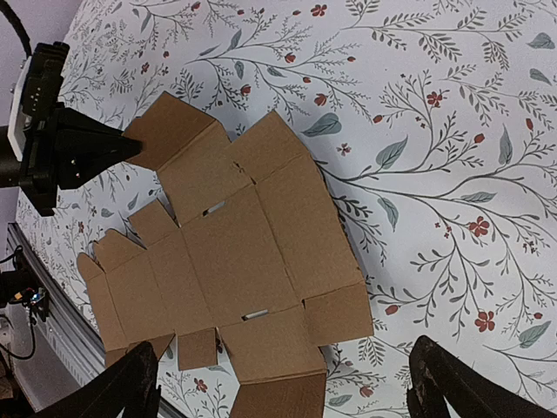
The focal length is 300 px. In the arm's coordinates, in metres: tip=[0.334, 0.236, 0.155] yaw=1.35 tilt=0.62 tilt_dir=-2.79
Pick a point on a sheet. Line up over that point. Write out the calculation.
Sheet: pixel (244, 252)
Spot straight below the gripper: (345, 289)
Error right in the image ≈ -0.089 m
Error up in the image ≈ 0.028 m
Image right, in the arm's axes = (cos(yaw), sin(yaw)) = (cos(1.35), sin(1.35)) = (0.219, 0.976)
Image up, in the arm's axes = (-sin(yaw), cos(yaw)) = (-0.976, 0.219)
Move = error right × image right + error up × image up = -0.089 × (0.219, 0.976) + 0.028 × (-0.976, 0.219) = (-0.047, -0.081) m
New position = tip + move = (0.334, 0.236) + (-0.047, -0.081) = (0.287, 0.155) m
Distance to move = √((-0.047)² + (-0.081)²) = 0.094 m
Lined up before moving (within 0.02 m)? 0.094 ≥ 0.02, so no
